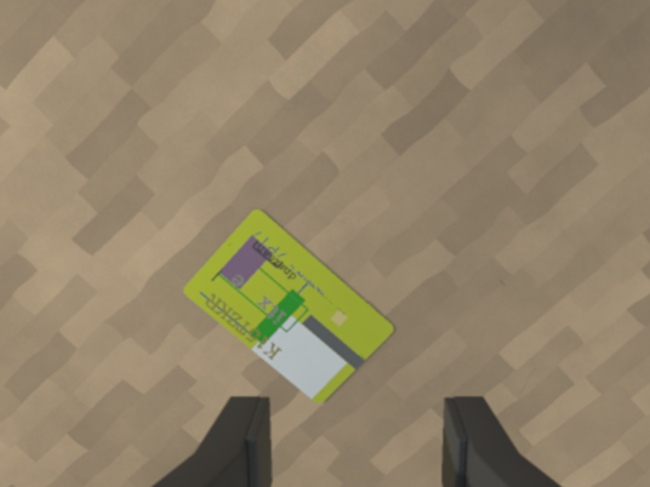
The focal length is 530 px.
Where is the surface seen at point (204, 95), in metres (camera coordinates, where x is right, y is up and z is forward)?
(-0.052, 0.064, 0.227)

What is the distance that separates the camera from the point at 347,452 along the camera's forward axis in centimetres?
26.5

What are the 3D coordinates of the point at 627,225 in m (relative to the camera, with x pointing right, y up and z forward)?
(0.137, 0.008, 0.229)

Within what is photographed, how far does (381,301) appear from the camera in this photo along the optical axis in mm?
245

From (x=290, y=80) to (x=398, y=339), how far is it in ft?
0.421

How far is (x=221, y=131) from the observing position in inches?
9.08

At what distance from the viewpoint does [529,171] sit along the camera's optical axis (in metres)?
0.226

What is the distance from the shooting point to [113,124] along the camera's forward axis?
0.233 metres

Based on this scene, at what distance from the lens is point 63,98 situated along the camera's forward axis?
232 mm

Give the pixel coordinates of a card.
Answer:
(288, 307)

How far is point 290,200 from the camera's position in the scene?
0.236 metres

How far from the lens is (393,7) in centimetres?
21.4

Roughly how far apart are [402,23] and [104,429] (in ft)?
0.778

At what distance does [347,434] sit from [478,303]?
9.1cm

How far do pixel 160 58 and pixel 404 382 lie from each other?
0.184m
